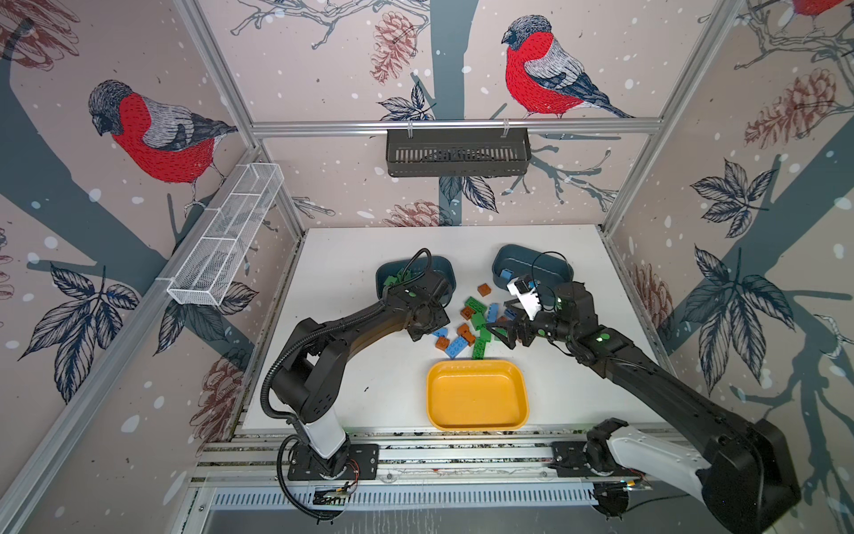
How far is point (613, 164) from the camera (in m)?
1.084
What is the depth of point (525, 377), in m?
0.882
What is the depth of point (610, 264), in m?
1.142
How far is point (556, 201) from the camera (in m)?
1.214
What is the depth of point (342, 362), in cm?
47.5
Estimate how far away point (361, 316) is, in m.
0.555
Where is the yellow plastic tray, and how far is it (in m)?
(463, 395), 0.845 m
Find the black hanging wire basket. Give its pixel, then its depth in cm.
(435, 152), 110.0 cm
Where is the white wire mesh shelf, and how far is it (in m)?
(209, 268), 0.731 m
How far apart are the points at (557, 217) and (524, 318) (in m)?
0.694
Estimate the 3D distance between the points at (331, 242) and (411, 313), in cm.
71.5
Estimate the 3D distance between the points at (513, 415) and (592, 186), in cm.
82.8
